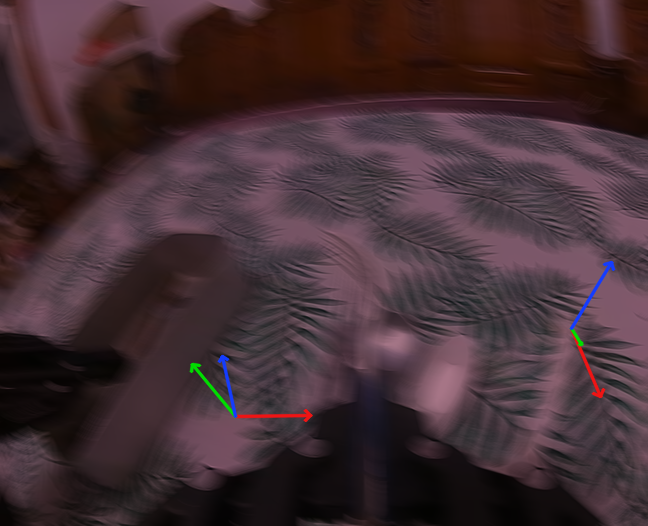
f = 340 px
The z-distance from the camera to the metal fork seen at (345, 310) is ten inches.
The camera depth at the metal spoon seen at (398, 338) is eight inches.
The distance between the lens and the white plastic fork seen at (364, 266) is seven inches.
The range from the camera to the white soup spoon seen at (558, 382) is five inches.
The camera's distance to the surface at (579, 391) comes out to six inches.
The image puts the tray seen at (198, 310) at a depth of nine inches.
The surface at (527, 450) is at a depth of five inches.
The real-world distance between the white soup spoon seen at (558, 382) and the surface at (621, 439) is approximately two inches.
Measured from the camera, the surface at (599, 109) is twenty-five inches away.
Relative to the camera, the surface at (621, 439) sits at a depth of four inches.
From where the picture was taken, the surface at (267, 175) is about nineteen inches away.
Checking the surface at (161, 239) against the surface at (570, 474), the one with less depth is the surface at (570, 474).
